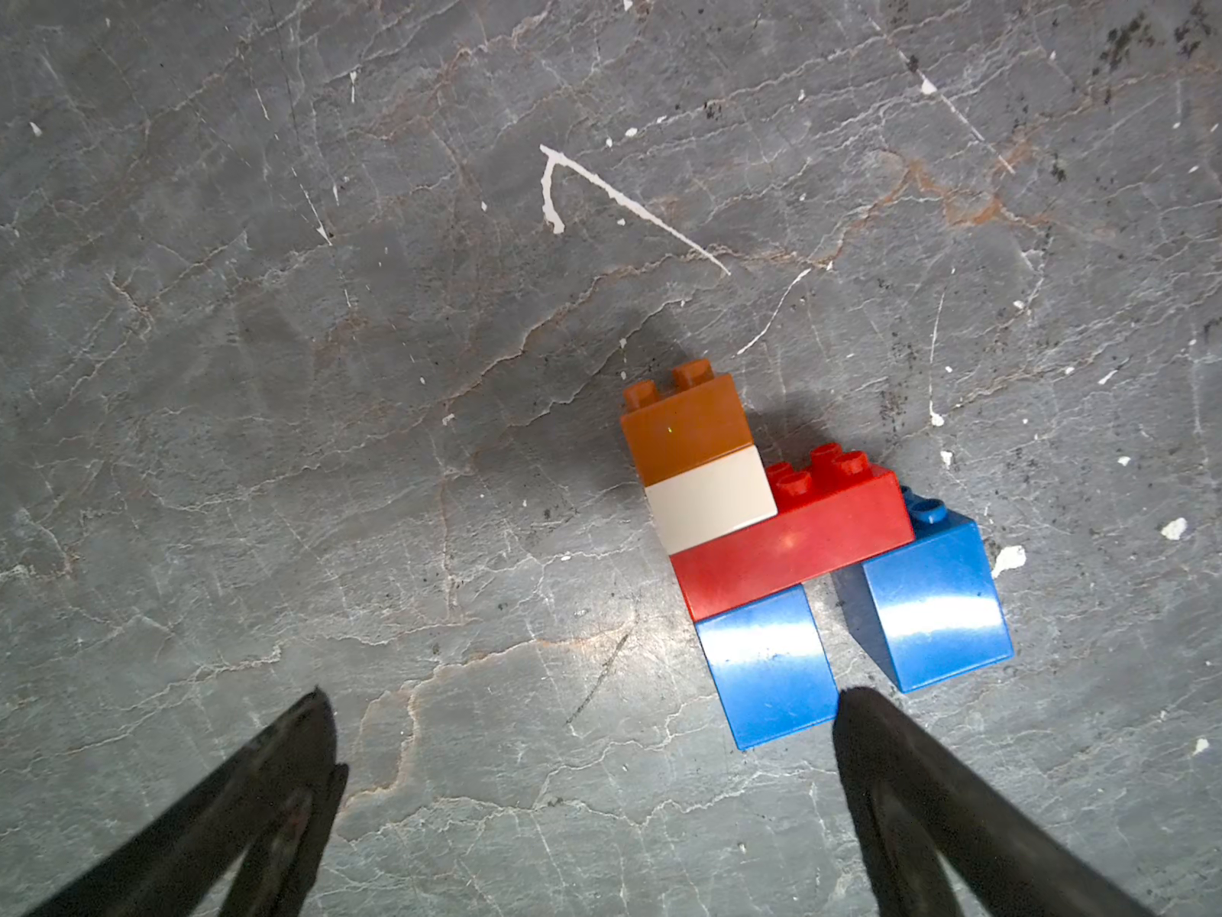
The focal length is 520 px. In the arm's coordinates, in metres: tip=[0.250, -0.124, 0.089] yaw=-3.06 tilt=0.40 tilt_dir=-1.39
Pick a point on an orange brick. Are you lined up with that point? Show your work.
Orange brick: at (686, 428)
Where the gripper would land: (602, 583)
Error right in the image: about 0.023 m
Error up in the image: about 0.050 m
Image right, in the arm's axes = (cos(yaw), sin(yaw)) = (cos(-3.06), sin(-3.06)) = (-0.997, -0.082)
Image up, in the arm's axes = (-sin(yaw), cos(yaw)) = (0.082, -0.997)
Move = error right * image right + error up * image up = 0.023 * (-0.997, -0.082) + 0.050 * (0.082, -0.997) = (-0.019, -0.052) m
Goal = tip + move = (0.250, -0.124) + (-0.019, -0.052) = (0.231, -0.176) m
Length of the move = sqrt((-0.019)^2 + (-0.052)^2) = 0.055 m
Lined up (within 0.02 m)? 0.055 >= 0.02, so no
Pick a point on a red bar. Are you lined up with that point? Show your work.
Red bar: at (844, 510)
Where the gripper would land: (602, 583)
Error right in the image: about 0.065 m
Error up in the image: about 0.030 m
Image right, in the arm's axes = (cos(yaw), sin(yaw)) = (cos(-3.06), sin(-3.06)) = (-0.997, -0.082)
Image up, in the arm's axes = (-sin(yaw), cos(yaw)) = (0.082, -0.997)
Move = error right * image right + error up * image up = 0.065 * (-0.997, -0.082) + 0.030 * (0.082, -0.997) = (-0.062, -0.035) m
Goal = tip + move = (0.250, -0.124) + (-0.062, -0.035) = (0.188, -0.159) m
Length of the move = sqrt((-0.062)^2 + (-0.035)^2) = 0.071 m
Lined up (within 0.02 m)? 0.071 >= 0.02, so no
